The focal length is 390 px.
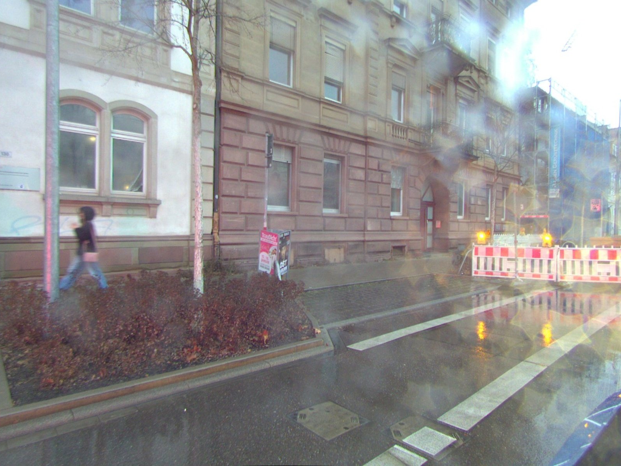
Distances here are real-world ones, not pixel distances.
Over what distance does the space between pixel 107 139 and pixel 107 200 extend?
4.19 feet

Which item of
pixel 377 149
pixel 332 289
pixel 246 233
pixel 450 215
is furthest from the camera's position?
pixel 450 215

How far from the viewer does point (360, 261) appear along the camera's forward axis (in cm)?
1347

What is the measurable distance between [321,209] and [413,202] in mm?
5231

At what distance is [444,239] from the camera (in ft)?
60.3

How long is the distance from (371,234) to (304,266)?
11.9 ft

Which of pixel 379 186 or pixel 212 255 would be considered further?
pixel 379 186

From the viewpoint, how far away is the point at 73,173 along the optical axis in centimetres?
787

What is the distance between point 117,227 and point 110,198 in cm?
68

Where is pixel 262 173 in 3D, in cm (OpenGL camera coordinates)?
(-135, 164, -1083)

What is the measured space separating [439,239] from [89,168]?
49.9 feet

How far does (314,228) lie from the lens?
486 inches

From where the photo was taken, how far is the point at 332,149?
1285 centimetres

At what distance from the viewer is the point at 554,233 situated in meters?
23.6

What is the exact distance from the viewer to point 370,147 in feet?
46.0

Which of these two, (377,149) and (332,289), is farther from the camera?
(377,149)

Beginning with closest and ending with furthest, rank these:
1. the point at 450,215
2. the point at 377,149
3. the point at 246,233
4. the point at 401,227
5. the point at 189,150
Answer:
the point at 189,150 → the point at 246,233 → the point at 377,149 → the point at 401,227 → the point at 450,215

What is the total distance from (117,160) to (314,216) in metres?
6.02

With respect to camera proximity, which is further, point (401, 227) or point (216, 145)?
point (401, 227)

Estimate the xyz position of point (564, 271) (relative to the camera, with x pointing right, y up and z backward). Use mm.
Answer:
(7025, -1025, -11155)

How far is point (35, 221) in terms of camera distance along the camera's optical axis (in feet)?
23.9

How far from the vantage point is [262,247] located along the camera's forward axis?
811 centimetres

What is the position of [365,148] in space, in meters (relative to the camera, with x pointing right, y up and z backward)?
(1.98, 2.93, -13.97)
